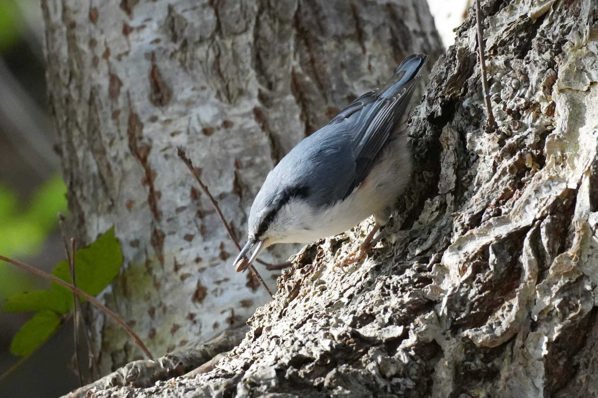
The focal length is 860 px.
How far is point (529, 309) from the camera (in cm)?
30.1
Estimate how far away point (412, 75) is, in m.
0.42
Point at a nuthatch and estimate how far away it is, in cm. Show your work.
Location: (338, 172)
Edges: (240, 270), (426, 55)
Apparent size = sqrt((426 - 240)^2 + (270 - 55)^2) = 284 px
Physical size: about 13.3 cm
Depth = focal length * physical size / apparent size = 860 * 13.3 / 284 = 40.3 cm
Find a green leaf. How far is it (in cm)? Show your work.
Location: (93, 265)
Edges: (60, 289), (119, 245)
Apparent size = sqrt((119 - 60)^2 + (289 - 245)^2) = 74 px
Physical size: about 3.9 cm
Depth = focal length * physical size / apparent size = 860 * 3.9 / 74 = 45.3 cm
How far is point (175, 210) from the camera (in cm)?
47.5
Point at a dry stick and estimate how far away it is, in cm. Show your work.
Location: (75, 298)
Edges: (61, 214), (81, 385)
Apparent size = sqrt((81 - 61)^2 + (385 - 214)^2) = 172 px
Physical size: about 8.8 cm
Depth = focal length * physical size / apparent size = 860 * 8.8 / 172 = 44.0 cm
